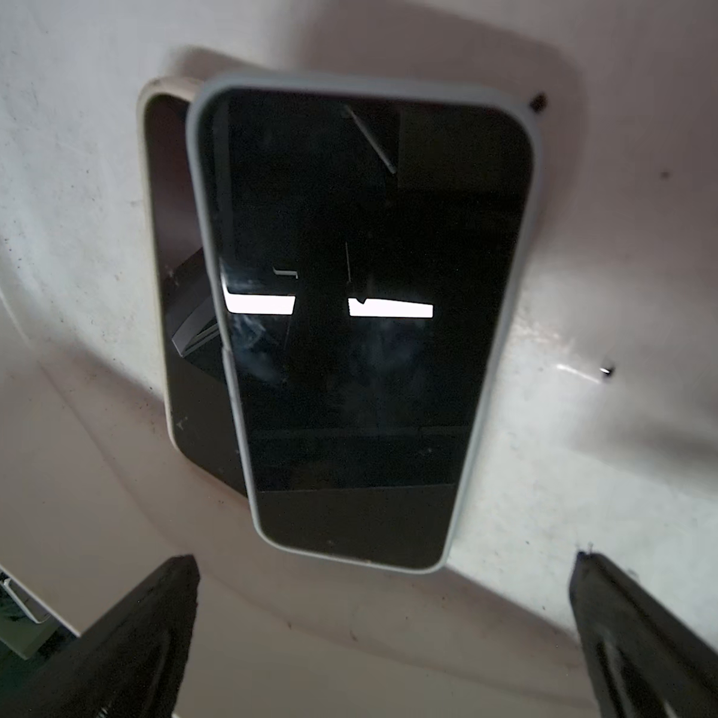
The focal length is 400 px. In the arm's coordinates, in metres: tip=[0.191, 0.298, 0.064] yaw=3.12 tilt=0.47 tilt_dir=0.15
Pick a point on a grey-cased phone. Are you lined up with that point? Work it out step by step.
Grey-cased phone: at (358, 310)
Spot straight below the gripper: (437, 467)
Error right in the picture ≈ -0.023 m
Error up in the picture ≈ 0.049 m
Picture right, in the arm's axes = (cos(yaw), sin(yaw)) = (cos(3.12), sin(3.12)) = (-1.000, 0.022)
Picture up, in the arm's axes = (-sin(yaw), cos(yaw)) = (-0.022, -1.000)
Move = error right * picture right + error up * picture up = -0.023 * (-1.000, 0.022) + 0.049 * (-0.022, -1.000) = (0.022, -0.050) m
Goal = tip + move = (0.191, 0.298) + (0.022, -0.050) = (0.213, 0.248) m
Length of the move = sqrt(0.022^2 + (-0.050)^2) = 0.055 m
Lined up (within 0.02 m)? 0.055 >= 0.02, so no
